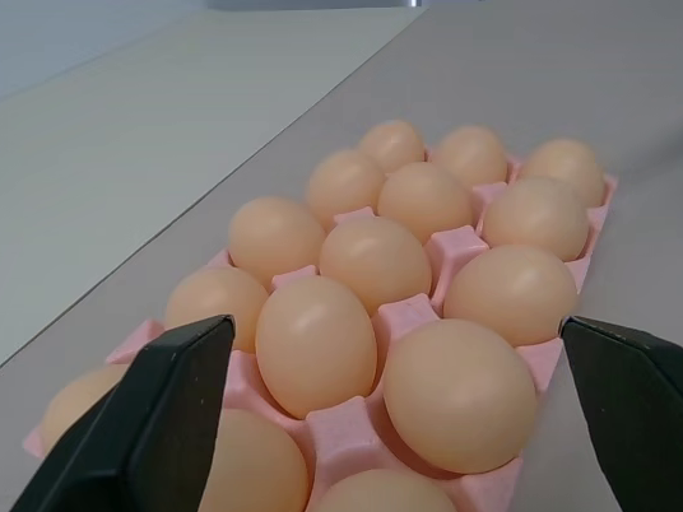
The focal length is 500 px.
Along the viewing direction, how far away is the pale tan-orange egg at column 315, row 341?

5.7 inches

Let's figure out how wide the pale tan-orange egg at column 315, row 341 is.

1.4 inches

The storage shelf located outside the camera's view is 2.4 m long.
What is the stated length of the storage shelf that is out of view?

2.4 m

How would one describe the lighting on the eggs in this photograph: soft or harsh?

Soft and diffuse

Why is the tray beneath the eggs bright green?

The tray beneath the eggs is pink, not bright green.

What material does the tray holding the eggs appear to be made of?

Apparently plastic

